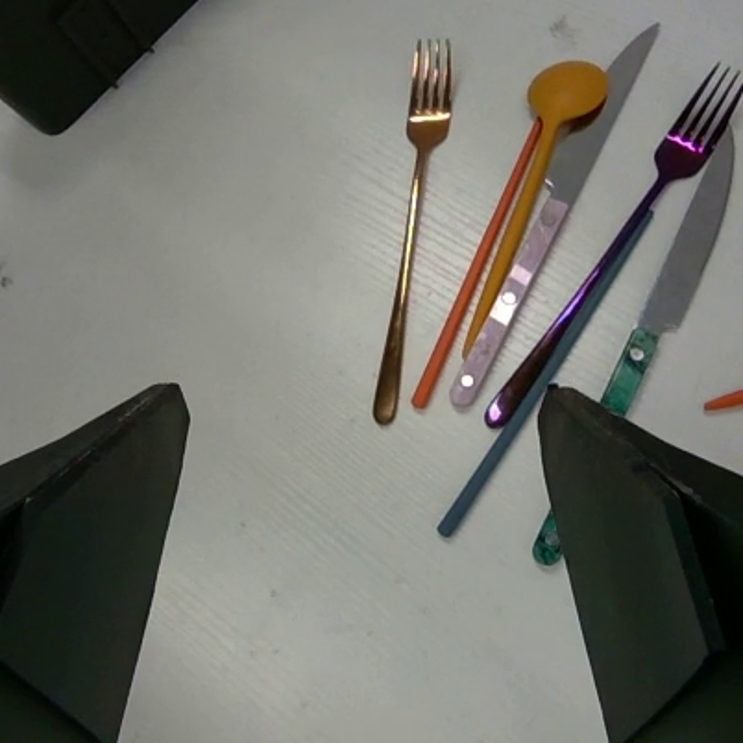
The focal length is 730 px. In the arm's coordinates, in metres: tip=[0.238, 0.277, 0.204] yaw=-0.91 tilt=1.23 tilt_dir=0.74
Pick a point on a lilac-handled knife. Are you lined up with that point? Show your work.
Lilac-handled knife: at (559, 220)
Where the gripper would land, going straight down: (457, 500)
Offset right in the picture ≈ 0.057 m
Offset up in the picture ≈ 0.133 m
Picture right, in the arm's axes = (cos(yaw), sin(yaw)) = (cos(-0.91), sin(-0.91)) = (0.614, -0.790)
Picture up, in the arm's axes = (-sin(yaw), cos(yaw)) = (0.790, 0.614)
Move = offset right · picture right + offset up · picture up = 0.057 · (0.614, -0.790) + 0.133 · (0.790, 0.614) = (0.140, 0.037) m
New position = tip + move = (0.238, 0.277) + (0.140, 0.037) = (0.378, 0.314) m
Distance to move = √(0.140² + 0.037²) = 0.145 m
Lined up (within 0.02 m)? 0.145 ≥ 0.02, so no
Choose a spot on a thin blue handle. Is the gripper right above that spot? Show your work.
Thin blue handle: at (481, 483)
Where the gripper would land, going straight down: (457, 500)
Offset right in the picture ≈ 0.011 m
Offset up in the picture ≈ 0.006 m
Picture right, in the arm's axes = (cos(yaw), sin(yaw)) = (cos(-0.91), sin(-0.91)) = (0.614, -0.790)
Picture up, in the arm's axes = (-sin(yaw), cos(yaw)) = (0.790, 0.614)
Move = offset right · picture right + offset up · picture up = 0.011 · (0.614, -0.790) + 0.006 · (0.790, 0.614) = (0.011, -0.005) m
New position = tip + move = (0.238, 0.277) + (0.011, -0.005) = (0.249, 0.272) m
Distance to move = √(0.011² + (-0.005)²) = 0.012 m
Lined up (within 0.02 m)? 0.012 < 0.02, so yes
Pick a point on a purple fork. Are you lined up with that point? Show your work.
Purple fork: at (573, 305)
Where the gripper would land, going straight down: (457, 500)
Offset right in the picture ≈ 0.060 m
Offset up in the picture ≈ 0.089 m
Picture right, in the arm's axes = (cos(yaw), sin(yaw)) = (cos(-0.91), sin(-0.91)) = (0.614, -0.790)
Picture up, in the arm's axes = (-sin(yaw), cos(yaw)) = (0.790, 0.614)
Move = offset right · picture right + offset up · picture up = 0.060 · (0.614, -0.790) + 0.089 · (0.790, 0.614) = (0.107, 0.007) m
New position = tip + move = (0.238, 0.277) + (0.107, 0.007) = (0.345, 0.284) m
Distance to move = √(0.107² + 0.007²) = 0.107 m
Lined up (within 0.02 m)? 0.107 ≥ 0.02, so no
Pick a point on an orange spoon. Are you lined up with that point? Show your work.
Orange spoon: at (540, 163)
Where the gripper would land, going straight down: (457, 500)
Offset right in the picture ≈ 0.050 m
Offset up in the picture ≈ 0.166 m
Picture right, in the arm's axes = (cos(yaw), sin(yaw)) = (cos(-0.91), sin(-0.91)) = (0.614, -0.790)
Picture up, in the arm's axes = (-sin(yaw), cos(yaw)) = (0.790, 0.614)
Move = offset right · picture right + offset up · picture up = 0.050 · (0.614, -0.790) + 0.166 · (0.790, 0.614) = (0.162, 0.062) m
New position = tip + move = (0.238, 0.277) + (0.162, 0.062) = (0.400, 0.339) m
Distance to move = √(0.162² + 0.062²) = 0.173 m
Lined up (within 0.02 m)? 0.173 ≥ 0.02, so no
